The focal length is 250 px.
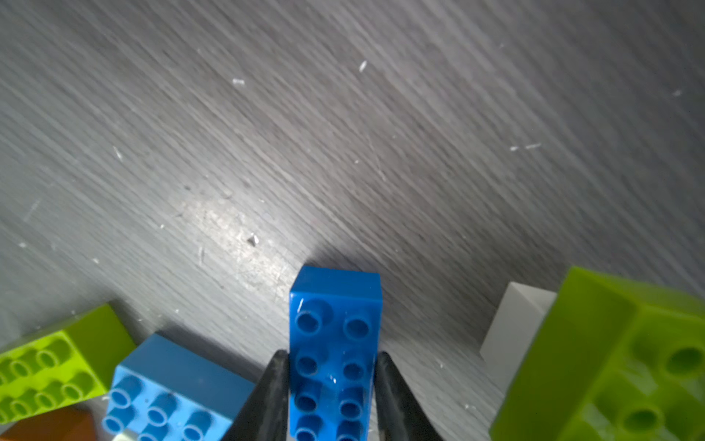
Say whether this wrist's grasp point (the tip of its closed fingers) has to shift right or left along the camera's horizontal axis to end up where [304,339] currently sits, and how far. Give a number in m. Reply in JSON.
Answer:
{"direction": "left", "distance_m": 0.018}

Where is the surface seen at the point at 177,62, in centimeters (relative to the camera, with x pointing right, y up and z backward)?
(-5.7, 5.1, -8.5)

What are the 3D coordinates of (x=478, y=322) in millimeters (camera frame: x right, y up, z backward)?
(53, -37, -98)

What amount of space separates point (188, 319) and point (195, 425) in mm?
39

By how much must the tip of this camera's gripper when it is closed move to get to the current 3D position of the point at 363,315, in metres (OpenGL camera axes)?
(0.001, 0.023, 0.016)

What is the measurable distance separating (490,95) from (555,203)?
0.041 metres

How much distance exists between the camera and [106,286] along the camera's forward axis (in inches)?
4.43

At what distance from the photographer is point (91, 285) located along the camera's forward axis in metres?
0.113

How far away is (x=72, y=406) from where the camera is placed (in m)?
0.137

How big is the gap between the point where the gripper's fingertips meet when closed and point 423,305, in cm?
3.3

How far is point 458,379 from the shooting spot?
0.105 metres

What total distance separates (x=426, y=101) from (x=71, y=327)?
15.9 cm

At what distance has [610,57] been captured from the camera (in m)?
0.072

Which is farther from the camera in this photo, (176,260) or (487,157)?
(176,260)

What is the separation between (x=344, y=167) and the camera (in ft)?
0.288

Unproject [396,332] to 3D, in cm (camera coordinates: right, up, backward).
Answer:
(2.2, -4.3, -10.3)

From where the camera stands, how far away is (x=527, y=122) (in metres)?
0.078

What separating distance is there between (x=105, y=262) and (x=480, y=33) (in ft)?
0.544

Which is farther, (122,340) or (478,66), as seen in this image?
(122,340)

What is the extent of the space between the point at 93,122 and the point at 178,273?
0.204 ft

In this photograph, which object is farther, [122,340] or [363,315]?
[122,340]

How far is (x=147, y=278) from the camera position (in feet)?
0.357

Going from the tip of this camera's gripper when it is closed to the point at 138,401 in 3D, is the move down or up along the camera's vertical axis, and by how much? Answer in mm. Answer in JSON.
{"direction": "down", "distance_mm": 19}

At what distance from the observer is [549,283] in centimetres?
9.1

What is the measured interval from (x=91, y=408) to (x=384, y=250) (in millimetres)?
182
